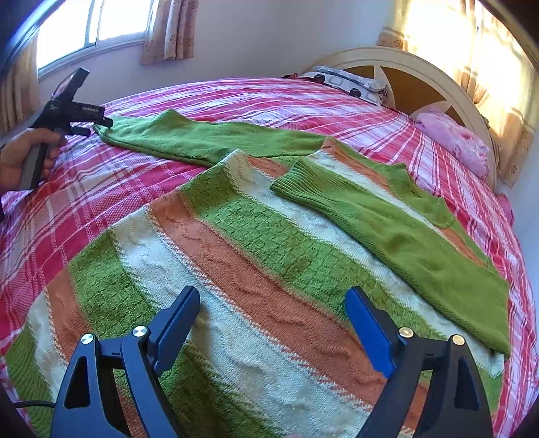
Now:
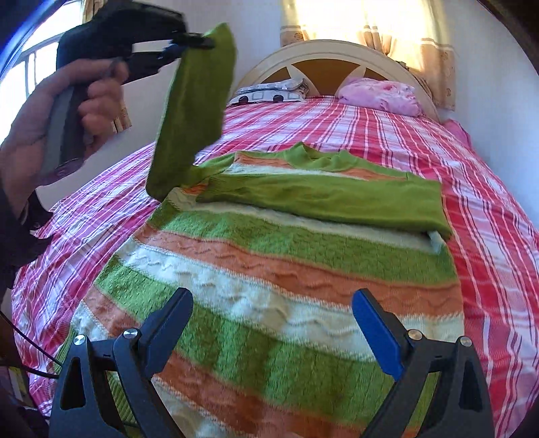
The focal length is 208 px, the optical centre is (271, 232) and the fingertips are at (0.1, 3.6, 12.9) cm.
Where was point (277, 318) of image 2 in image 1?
out of view
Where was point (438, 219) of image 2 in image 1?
[506, 339]
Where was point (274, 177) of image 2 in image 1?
[381, 204]
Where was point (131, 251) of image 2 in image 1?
[138, 236]
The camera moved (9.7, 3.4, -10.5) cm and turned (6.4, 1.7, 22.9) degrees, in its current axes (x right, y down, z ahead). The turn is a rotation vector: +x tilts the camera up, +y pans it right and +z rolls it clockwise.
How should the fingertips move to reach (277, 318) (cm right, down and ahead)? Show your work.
Same point in image 1: out of view, so can't triangulate
Estimated depth ≈ 14.4 cm
Right of the camera ≈ 0.4 cm
Down from the camera ≈ 6.4 cm
From the fingertips = (right, down, depth) - fingertips = (0.4, 6.4, 14.4) - (0.1, 3.6, 12.9) = (0.3, 2.8, 1.5) cm
Would the fingertips close on that exact spot? no
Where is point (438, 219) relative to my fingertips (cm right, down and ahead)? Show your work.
Same point in image 1: (506, 339)
Lens distortion: too large to triangulate
Estimated depth ≈ 19.2 cm
Right of the camera ≈ 20.5 cm
Down from the camera ≈ -1.5 cm
From the fingertips = (right, down, depth) - fingertips = (20.5, -1.5, 19.2) - (0.1, 3.6, 12.9) = (20.4, -5.1, 6.3) cm
Would the fingertips close on that exact spot? no
